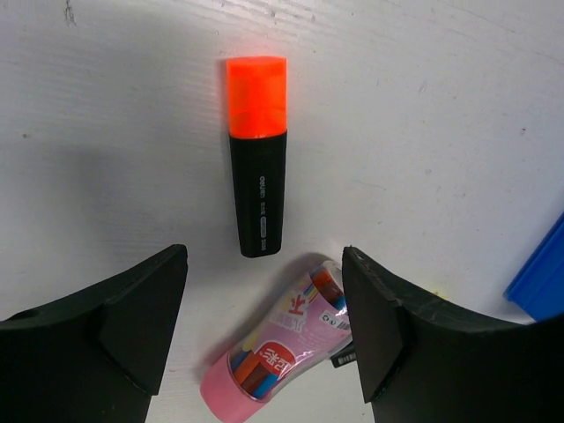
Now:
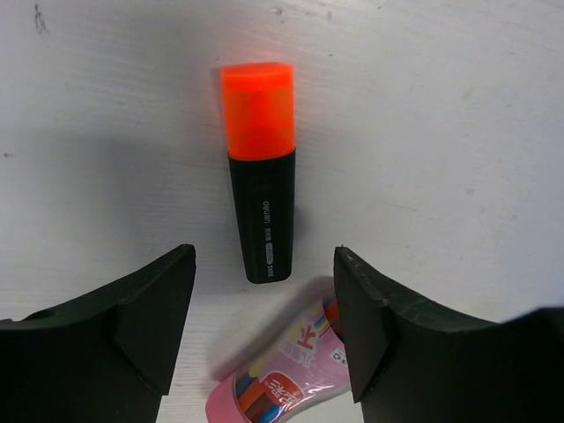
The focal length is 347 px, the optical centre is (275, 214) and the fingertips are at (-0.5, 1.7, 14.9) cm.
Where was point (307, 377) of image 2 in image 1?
[300, 342]
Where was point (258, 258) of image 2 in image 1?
[253, 232]
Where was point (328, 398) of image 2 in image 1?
[318, 362]
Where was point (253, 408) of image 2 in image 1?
[248, 380]
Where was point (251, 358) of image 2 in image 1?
[243, 336]
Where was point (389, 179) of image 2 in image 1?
[363, 161]
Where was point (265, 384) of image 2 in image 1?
[260, 354]
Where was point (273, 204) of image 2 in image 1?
[268, 179]
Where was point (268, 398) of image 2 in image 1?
[263, 367]
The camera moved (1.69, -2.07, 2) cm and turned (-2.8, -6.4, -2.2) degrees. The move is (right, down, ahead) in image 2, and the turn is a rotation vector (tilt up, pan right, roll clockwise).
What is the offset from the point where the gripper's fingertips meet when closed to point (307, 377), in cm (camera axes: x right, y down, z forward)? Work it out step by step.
In image 1: (300, 342)
Lens distortion: small
Without the rotation = (300, 342) rotated by (2.8, 6.4, 2.2) degrees = (334, 326)
Parallax in y = 326 − 377 = -51 px
Pixels from centre = 326 − 214 = 112 px
Depth = (focal length × move down − pixels from centre × move ahead) / parallax = (347 × (-2.07) − 112 × 2) / (-51) = (-718.29 − 224) / (-51) = -942.29 / (-51) = 18.5 cm
Right of the camera = (x − centre x) × depth / focal length = (307 − 275) × 18.5 / 347 = 1.7 cm
Down from the camera = (y − centre y) × depth / focal length = (377 − 214) × 18.5 / 347 = 8.7 cm
From the fingertips = (right, down, depth) − fingertips = (1.7, 8.7, 18.5) − (-0.5, 1.7, 14.9) = (2.2, 7.0, 3.6) cm
Between the fingers? no
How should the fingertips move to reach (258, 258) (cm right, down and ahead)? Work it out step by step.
In image 1: (253, 232)
Lens distortion: small
Without the rotation = (253, 232) rotated by (2.8, 6.4, 2.2) degrees = (291, 215)
Parallax in y = 215 − 258 = -43 px
Pixels from centre = 215 − 214 = 1 px
Depth = (focal length × move down − pixels from centre × move ahead) / parallax = (347 × (-2.07) − 1 × 2) / (-43) = (-718.29 − 2) / (-43) = -720.29 / (-43) = 16.8 cm
Right of the camera = (x − centre x) × depth / focal length = (258 − 275) × 16.8 / 347 = -0.8 cm
Down from the camera = (y − centre y) × depth / focal length = (258 − 214) × 16.8 / 347 = 2.1 cm
From the fingertips = (right, down, depth) − fingertips = (-0.8, 2.1, 16.8) − (-0.5, 1.7, 14.9) = (-0.3, 0.4, 1.9) cm
Between the fingers? maybe
